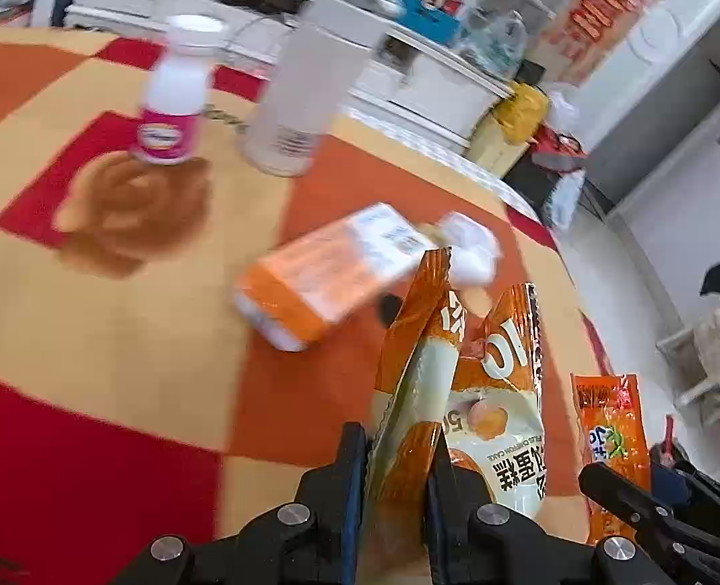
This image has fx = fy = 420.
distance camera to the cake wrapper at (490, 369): 13.4 cm
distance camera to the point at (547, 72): 177.6 cm
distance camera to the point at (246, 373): 20.5 cm
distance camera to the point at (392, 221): 31.5 cm
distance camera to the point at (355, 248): 27.1 cm
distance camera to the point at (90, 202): 22.3 cm
